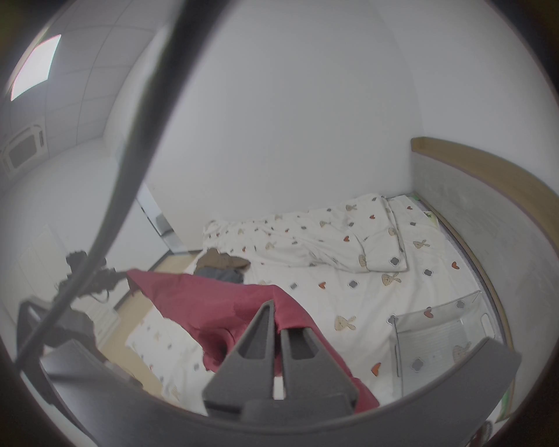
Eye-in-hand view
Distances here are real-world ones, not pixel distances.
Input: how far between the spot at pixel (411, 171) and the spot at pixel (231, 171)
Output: about 149.5 cm
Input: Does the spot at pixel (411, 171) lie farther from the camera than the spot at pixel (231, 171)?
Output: no
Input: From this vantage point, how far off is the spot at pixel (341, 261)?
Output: about 67.3 cm
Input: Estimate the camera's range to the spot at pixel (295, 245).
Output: about 84.8 cm
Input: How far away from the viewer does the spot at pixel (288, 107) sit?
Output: about 90.0 cm
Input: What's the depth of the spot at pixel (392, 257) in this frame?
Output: about 54.3 cm
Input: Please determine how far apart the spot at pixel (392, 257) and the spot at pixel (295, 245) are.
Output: about 49.5 cm
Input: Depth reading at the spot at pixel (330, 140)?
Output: about 94.9 cm
